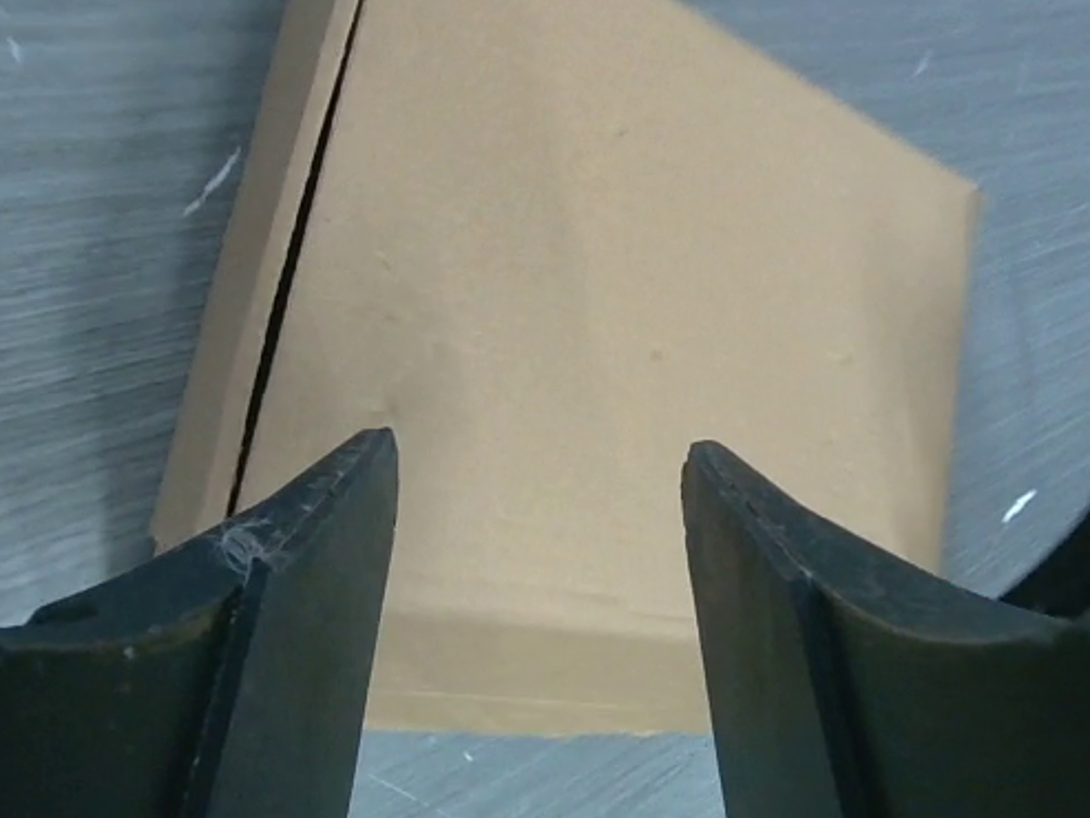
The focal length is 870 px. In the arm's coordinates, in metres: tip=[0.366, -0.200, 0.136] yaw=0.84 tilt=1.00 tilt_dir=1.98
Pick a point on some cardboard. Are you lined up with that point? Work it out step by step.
Cardboard: at (567, 239)
Spot straight below the gripper: (383, 412)
Offset right in the image ≈ 0.051 m
Offset up in the image ≈ 0.045 m
Image right, in the arm's axes = (cos(yaw), sin(yaw)) = (cos(0.84), sin(0.84)) = (0.667, 0.745)
Image up, in the arm's axes = (-sin(yaw), cos(yaw)) = (-0.745, 0.667)
Move = offset right × image right + offset up × image up = 0.051 × (0.667, 0.745) + 0.045 × (-0.745, 0.667) = (0.000, 0.068) m
Target = tip + move = (0.366, -0.200) + (0.000, 0.068) = (0.366, -0.132) m
Length of the move = √(0.000² + 0.068²) = 0.068 m
Lined up (within 0.02 m)? 0.068 ≥ 0.02, so no
